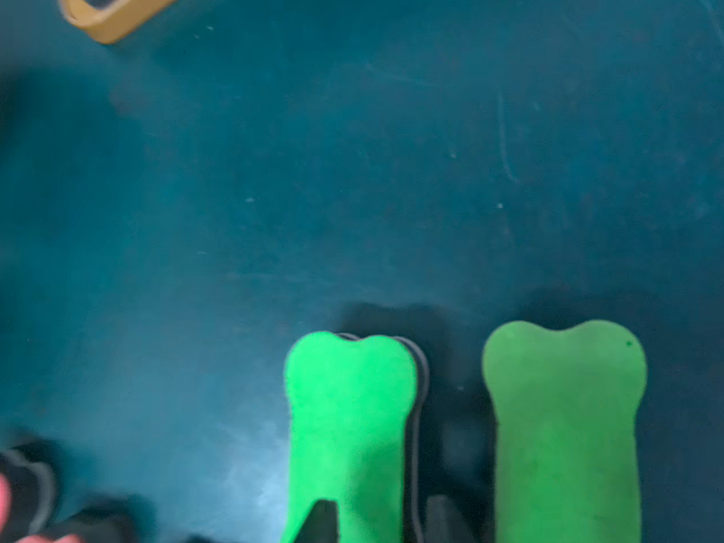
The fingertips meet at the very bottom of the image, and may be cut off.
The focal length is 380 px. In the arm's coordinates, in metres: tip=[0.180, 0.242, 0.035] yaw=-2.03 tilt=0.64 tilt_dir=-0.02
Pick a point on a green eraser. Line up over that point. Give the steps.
Green eraser: pixel (346, 424)
Going straight down, the gripper lands at: (386, 532)
Gap right in the image: about -0.011 m
Gap up in the image: about 0.024 m
Image right, in the arm's axes = (cos(yaw), sin(yaw)) = (cos(-2.03), sin(-2.03)) = (-0.443, -0.896)
Image up, in the arm's axes = (-sin(yaw), cos(yaw)) = (0.896, -0.443)
Move = gap right * image right + gap up * image up = -0.011 * (-0.443, -0.896) + 0.024 * (0.896, -0.443) = (0.026, -0.001) m
Target = tip + move = (0.180, 0.242) + (0.026, -0.001) = (0.206, 0.241) m
Distance to move = sqrt(0.026^2 + (-0.001)^2) = 0.026 m
Lined up before moving (within 0.02 m)? 0.026 >= 0.02, so no
